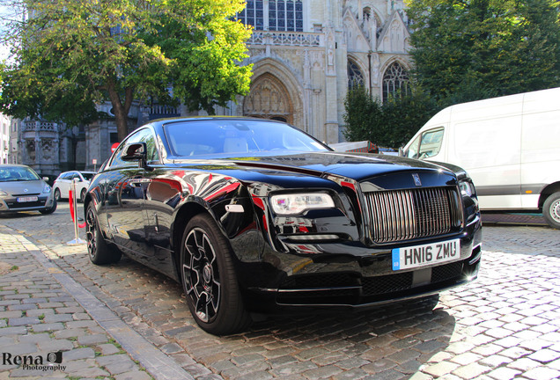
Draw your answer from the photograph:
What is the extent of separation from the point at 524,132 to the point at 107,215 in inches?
320

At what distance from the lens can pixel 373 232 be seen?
9.23 feet

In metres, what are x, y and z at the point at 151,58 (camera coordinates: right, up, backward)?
(-5.78, 5.94, -20.67)

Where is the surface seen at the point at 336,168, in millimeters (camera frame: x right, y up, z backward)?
(376, 143, -3035)

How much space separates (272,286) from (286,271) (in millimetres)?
133

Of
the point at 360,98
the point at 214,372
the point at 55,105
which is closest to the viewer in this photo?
the point at 214,372

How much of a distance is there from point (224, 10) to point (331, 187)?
21779mm

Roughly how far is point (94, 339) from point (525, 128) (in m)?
9.03

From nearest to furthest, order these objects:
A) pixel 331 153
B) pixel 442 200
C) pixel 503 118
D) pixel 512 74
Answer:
pixel 442 200
pixel 331 153
pixel 503 118
pixel 512 74

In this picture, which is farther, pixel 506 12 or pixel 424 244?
pixel 506 12

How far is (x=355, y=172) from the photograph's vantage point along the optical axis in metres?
2.94

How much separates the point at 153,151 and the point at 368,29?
38.7 meters

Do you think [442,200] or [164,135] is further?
[164,135]

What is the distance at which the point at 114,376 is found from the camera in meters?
2.47

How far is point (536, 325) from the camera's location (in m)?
3.24

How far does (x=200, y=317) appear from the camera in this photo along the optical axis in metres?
3.25

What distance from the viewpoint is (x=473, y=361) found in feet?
8.69

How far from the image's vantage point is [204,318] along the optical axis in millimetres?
3197

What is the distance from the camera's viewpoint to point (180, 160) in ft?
12.8

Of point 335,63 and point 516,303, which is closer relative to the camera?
point 516,303

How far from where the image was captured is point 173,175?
12.2ft

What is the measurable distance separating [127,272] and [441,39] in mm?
27237

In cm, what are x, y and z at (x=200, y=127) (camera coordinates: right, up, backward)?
(-77, 61, -444)
